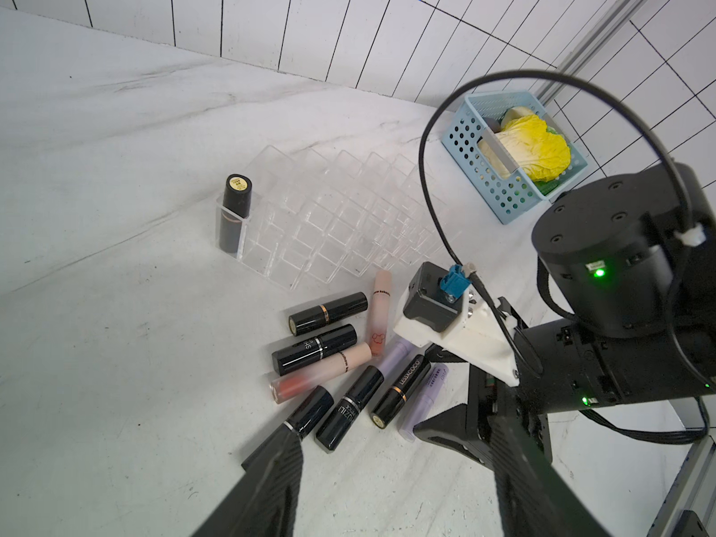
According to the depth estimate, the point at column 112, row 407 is 21.5 centimeters from the camera.
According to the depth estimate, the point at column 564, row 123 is 66.3 centimeters from the camera.
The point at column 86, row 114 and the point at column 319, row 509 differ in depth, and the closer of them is the point at column 319, row 509.
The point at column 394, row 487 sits 26.2 centimeters from the camera.
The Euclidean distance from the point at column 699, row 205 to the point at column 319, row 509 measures 28.5 centimeters.
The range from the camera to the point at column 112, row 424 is 21.2 centimeters.
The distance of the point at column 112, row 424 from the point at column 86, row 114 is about 25.7 centimeters.
